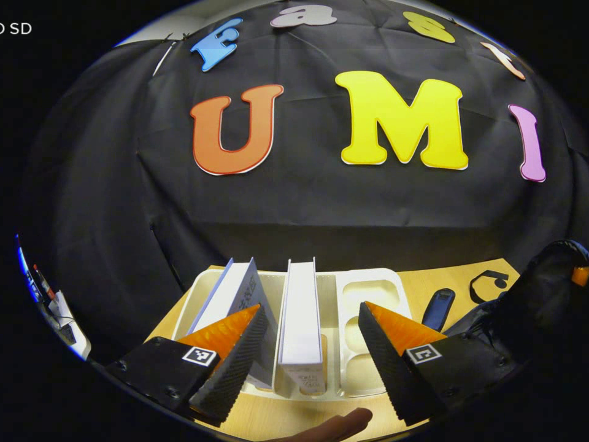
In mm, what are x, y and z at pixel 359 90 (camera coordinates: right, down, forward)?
(145, -365, 353)

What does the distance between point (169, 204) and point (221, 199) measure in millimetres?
247

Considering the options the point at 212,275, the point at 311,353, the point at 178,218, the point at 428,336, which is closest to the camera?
the point at 428,336

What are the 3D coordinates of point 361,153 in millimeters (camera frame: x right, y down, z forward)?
(154, -184, 415)

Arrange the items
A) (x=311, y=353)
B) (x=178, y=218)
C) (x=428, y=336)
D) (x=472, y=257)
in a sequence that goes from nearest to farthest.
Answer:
(x=428, y=336)
(x=311, y=353)
(x=472, y=257)
(x=178, y=218)

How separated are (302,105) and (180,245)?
2.216 ft

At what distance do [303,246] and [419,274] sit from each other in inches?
14.67

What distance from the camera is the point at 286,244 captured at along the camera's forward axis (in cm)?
54.4

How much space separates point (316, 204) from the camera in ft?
1.58

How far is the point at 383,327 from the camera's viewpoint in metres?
0.10

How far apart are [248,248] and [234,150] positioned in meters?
0.33

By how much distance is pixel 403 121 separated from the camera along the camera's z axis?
1.159 ft

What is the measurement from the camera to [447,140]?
329 mm

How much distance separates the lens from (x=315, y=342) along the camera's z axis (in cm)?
12.2

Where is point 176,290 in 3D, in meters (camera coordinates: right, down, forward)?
(-0.529, 0.335, 0.690)

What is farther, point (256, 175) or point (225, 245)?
point (225, 245)

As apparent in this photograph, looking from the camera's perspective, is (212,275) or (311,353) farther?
(212,275)

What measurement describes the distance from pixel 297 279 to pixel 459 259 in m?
0.58

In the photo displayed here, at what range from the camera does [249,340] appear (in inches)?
3.94

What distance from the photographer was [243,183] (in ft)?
1.69

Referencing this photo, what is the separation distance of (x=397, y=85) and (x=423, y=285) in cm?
62.4

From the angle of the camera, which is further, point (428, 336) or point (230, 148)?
point (230, 148)

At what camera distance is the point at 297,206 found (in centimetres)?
49.7
